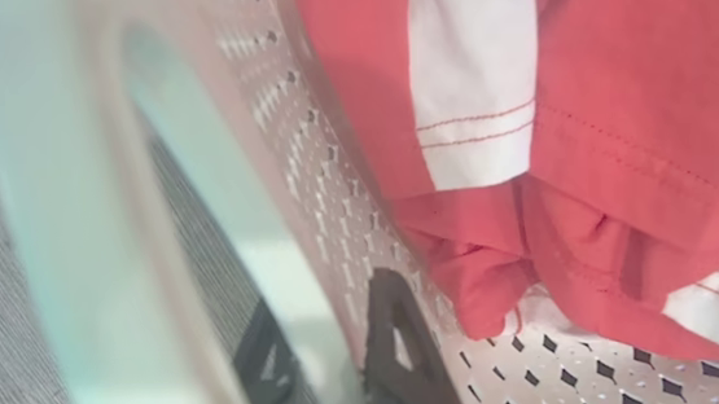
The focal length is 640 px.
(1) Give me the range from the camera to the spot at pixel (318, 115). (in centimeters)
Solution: about 16.0 cm
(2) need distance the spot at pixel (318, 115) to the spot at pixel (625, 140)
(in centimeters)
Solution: about 7.3 cm
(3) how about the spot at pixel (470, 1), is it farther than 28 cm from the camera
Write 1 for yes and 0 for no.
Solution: 0
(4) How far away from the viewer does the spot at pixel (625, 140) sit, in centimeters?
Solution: about 14.3 cm
